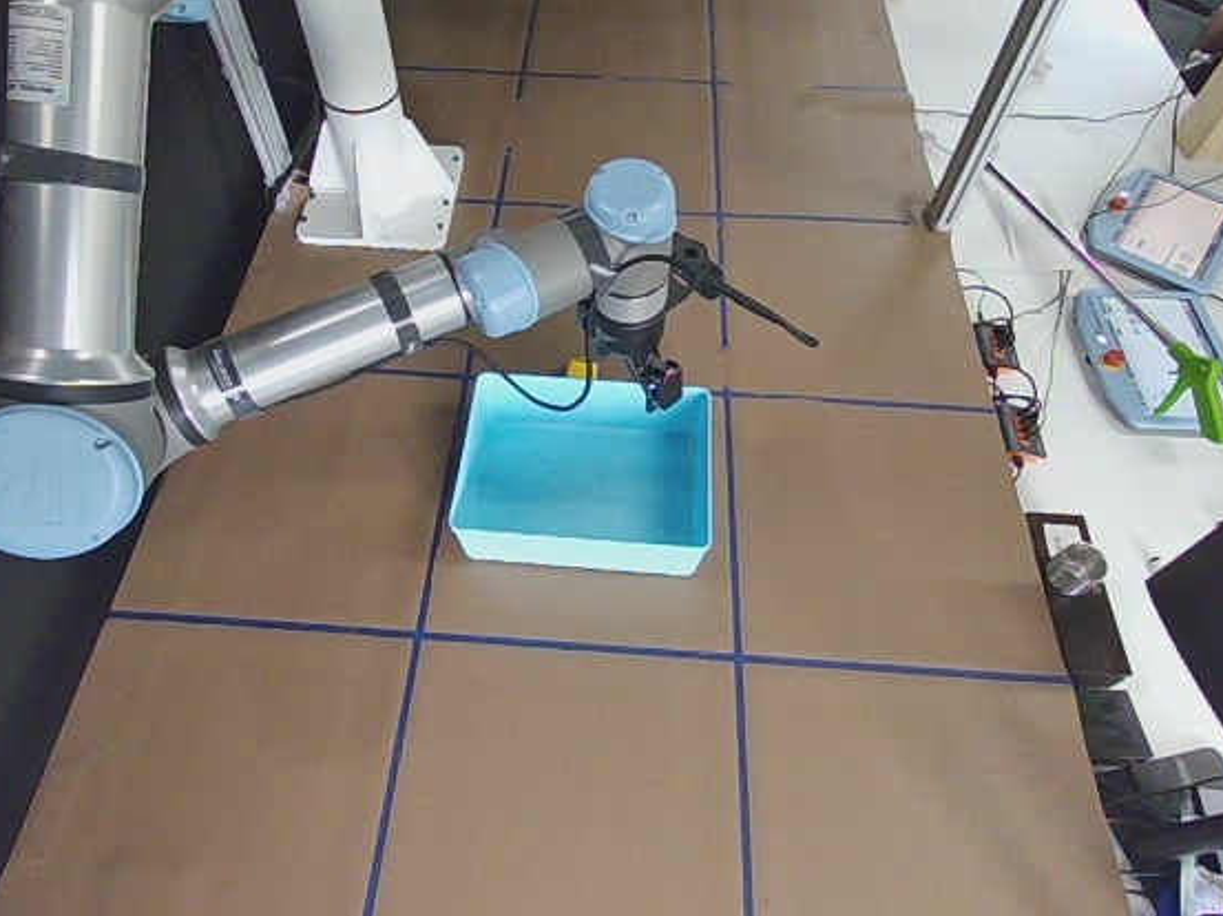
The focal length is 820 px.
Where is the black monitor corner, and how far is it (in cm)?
(1219, 602), 90.7 cm
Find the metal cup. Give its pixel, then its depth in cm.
(1075, 569), 108.3 cm
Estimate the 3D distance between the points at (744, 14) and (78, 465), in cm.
175.3
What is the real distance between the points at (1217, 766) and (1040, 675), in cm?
27.1
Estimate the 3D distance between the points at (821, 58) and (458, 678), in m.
1.49
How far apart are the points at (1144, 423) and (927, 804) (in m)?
0.77
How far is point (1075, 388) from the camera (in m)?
1.37
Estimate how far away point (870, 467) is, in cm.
116.4
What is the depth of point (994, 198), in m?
1.65
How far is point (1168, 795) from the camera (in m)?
1.00
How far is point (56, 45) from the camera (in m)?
0.53
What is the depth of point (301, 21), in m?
1.19
